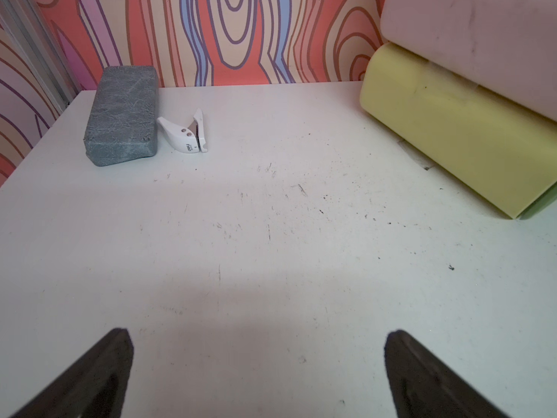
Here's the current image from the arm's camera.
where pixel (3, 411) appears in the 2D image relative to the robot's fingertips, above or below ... below
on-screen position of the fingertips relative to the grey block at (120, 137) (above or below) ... below
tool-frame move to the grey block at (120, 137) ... 147 mm left; 25 mm up; 196 mm forward
